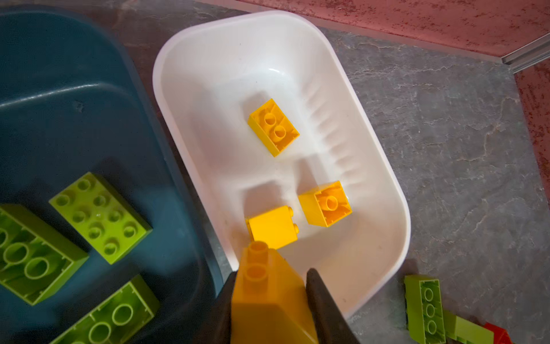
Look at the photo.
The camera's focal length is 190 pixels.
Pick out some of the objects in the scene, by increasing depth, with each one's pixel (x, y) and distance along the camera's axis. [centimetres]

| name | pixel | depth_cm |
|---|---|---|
| green toy brick | [119, 317] | 14.4 |
| green toy brick | [92, 206] | 15.1 |
| dark blue plastic bin | [73, 102] | 17.3 |
| white plastic tray | [208, 78] | 19.8 |
| green toy brick | [424, 309] | 22.4 |

